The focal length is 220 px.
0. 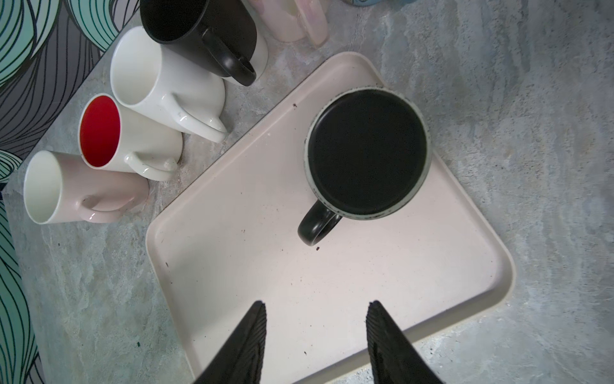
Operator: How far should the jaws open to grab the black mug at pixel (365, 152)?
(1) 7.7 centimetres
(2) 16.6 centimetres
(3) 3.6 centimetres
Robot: 1
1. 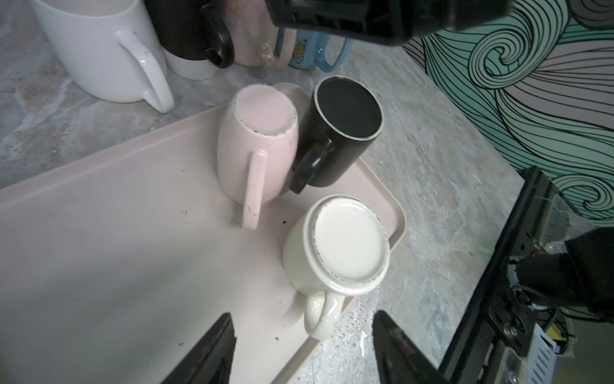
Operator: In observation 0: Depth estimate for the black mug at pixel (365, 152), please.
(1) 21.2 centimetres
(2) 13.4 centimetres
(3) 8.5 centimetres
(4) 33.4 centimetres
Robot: 2
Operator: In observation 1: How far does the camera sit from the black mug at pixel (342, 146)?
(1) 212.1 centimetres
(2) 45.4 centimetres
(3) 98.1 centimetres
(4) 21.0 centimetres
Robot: 4
